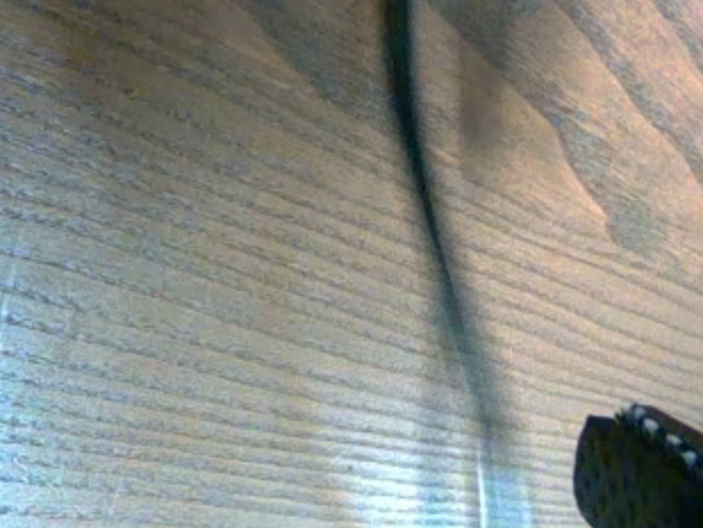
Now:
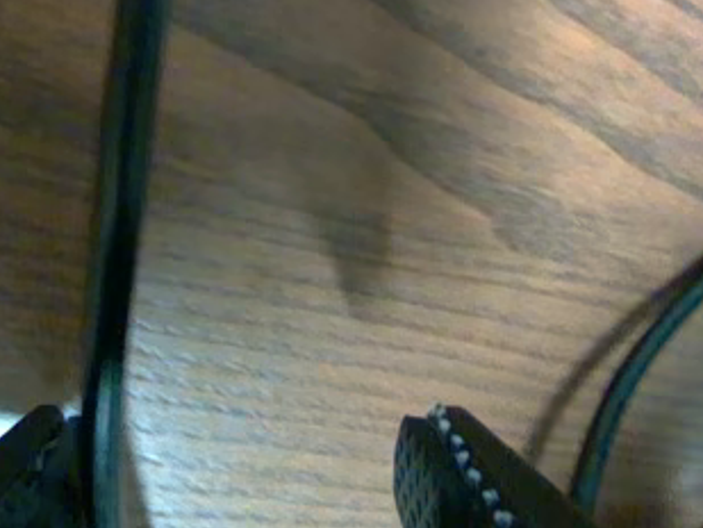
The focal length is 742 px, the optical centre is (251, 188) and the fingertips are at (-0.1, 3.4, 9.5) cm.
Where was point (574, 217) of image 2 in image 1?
[655, 221]
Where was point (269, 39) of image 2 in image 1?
[517, 57]
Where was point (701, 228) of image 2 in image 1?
out of view
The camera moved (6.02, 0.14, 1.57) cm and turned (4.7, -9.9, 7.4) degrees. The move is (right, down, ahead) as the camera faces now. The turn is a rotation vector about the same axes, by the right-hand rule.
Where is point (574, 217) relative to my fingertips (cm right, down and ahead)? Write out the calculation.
Match in image 1: (655, 221)
Lens distortion: small
With the camera's turn undone = (655, 221) rotated by (-4.7, 9.9, -7.4) degrees = (848, 222)
Shift in x = 848 − 574 = 274 px
Pixels from centre = 848 − 251 = 597 px
Depth = (focal length × move right − pixels from centre × move ahead) ÷ shift = (742 × 6.02 − 597 × 1.57) ÷ 274 = (4466.84 − 937.29) ÷ 274 = 3529.55 ÷ 274 = 12.9 cm
Right of the camera = (x − centre x) × depth ÷ focal length = (574 − 251) × 12.9 ÷ 742 = 5.6 cm
Down from the camera = (y − centre y) × depth ÷ focal length = (217 − 188) × 12.9 ÷ 742 = 0.5 cm
Offset = (right, down, depth) − fingertips = (5.6, 0.5, 12.9) − (-0.1, 3.4, 9.5) = (5.7, -2.9, 3.4) cm
Would closing now pinch that exact spot? no
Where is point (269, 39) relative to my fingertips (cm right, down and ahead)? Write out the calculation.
Match in image 1: (517, 57)
Lens distortion: small
With the camera's turn undone = (517, 57) rotated by (-4.7, 9.9, -7.4) degrees = (651, 67)
Shift in x = 651 − 269 = 382 px
Pixels from centre = 651 − 251 = 400 px
Depth = (focal length × move right − pixels from centre × move ahead) ÷ shift = (742 × 6.02 − 400 × 1.57) ÷ 382 = (4466.84 − 628) ÷ 382 = 3838.84 ÷ 382 = 10.0 cm
Right of the camera = (x − centre x) × depth ÷ focal length = (269 − 251) × 10.0 ÷ 742 = 0.2 cm
Down from the camera = (y − centre y) × depth ÷ focal length = (39 − 188) × 10.0 ÷ 742 = -2.0 cm
Offset = (right, down, depth) − fingertips = (0.2, -2.0, 10.0) − (-0.1, 3.4, 9.5) = (0.3, -5.4, 0.5) cm
Would closing now pinch that exact spot? no
